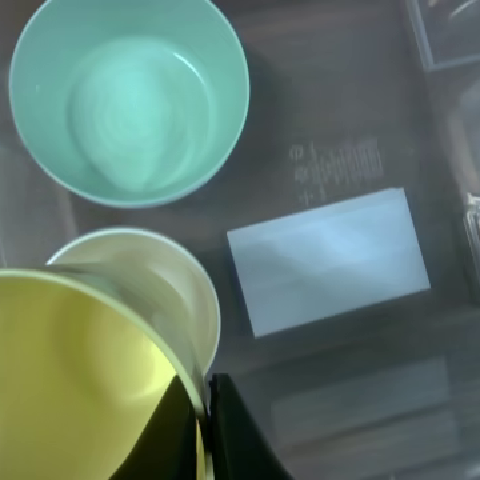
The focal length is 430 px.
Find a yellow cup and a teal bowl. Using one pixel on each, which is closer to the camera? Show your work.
Yellow cup: at (7, 378), depth: about 13.1 cm
Teal bowl: at (128, 82), depth: about 26.1 cm
Comparison: 13.1 < 26.1
Closer: yellow cup
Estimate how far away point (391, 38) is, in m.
0.295
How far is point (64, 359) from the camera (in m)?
0.148
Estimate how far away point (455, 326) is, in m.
0.290
